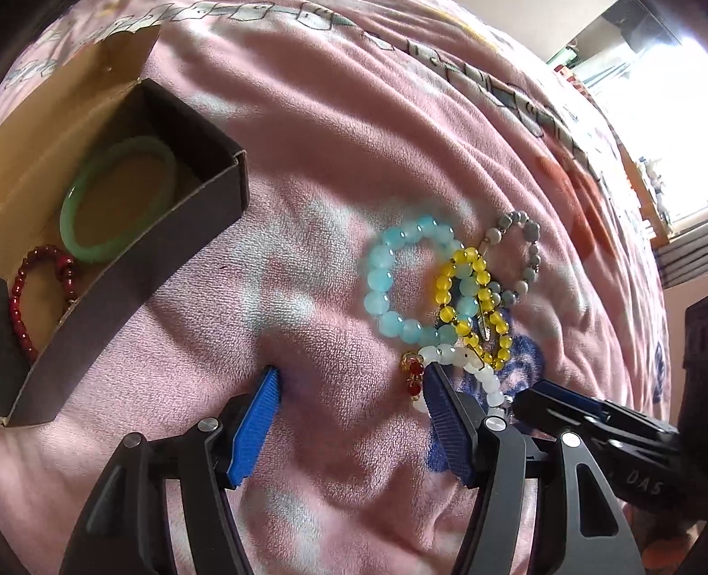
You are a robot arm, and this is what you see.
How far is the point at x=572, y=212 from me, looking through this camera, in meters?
around 0.203 meters
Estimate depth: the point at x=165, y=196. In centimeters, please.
around 10.3 centimeters
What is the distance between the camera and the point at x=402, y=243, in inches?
around 5.3 inches
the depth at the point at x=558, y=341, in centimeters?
around 16.1 centimeters
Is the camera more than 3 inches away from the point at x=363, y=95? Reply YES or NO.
YES
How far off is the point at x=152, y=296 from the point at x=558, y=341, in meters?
around 0.249 meters
